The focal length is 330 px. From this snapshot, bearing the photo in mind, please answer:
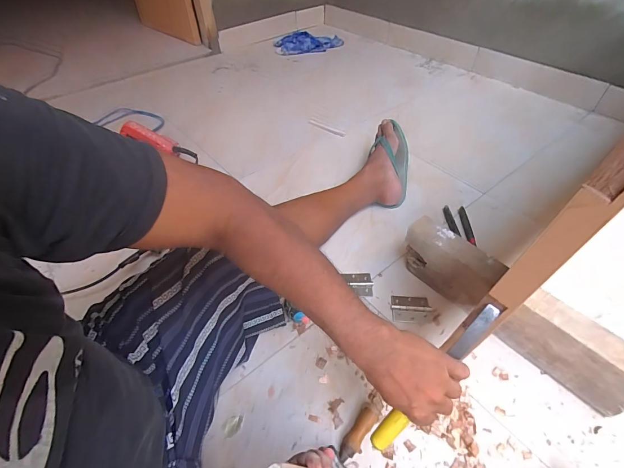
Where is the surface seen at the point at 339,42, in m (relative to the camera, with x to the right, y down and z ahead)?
(0.139, -0.976, 1.707)

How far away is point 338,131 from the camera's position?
1.14 m

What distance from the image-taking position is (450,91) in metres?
1.32

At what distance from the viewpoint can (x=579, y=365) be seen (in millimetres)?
536

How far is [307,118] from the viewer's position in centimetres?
121.6

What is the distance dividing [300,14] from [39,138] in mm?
1972

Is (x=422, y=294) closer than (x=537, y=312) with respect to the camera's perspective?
No

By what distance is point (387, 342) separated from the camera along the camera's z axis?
0.39m

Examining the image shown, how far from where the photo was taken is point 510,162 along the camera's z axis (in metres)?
1.01

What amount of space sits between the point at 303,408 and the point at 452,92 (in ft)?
4.14

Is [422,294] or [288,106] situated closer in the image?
[422,294]

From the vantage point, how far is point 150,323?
505 millimetres

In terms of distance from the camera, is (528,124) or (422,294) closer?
(422,294)

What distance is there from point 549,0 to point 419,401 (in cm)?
138.8

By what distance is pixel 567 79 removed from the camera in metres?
1.23

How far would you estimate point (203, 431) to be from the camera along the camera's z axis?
46.7 centimetres

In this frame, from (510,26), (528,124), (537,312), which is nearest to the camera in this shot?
(537,312)

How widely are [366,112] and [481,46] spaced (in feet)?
2.07

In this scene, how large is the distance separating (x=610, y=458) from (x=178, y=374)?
660 mm

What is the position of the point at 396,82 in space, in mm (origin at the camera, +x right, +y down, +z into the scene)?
(355, -639, 1411)

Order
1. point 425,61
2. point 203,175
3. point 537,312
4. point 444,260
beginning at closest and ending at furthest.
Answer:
point 203,175 < point 537,312 < point 444,260 < point 425,61

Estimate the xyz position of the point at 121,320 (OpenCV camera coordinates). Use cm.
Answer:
(-28.6, 13.0, 50.2)

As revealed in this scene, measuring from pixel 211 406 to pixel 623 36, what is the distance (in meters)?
1.52
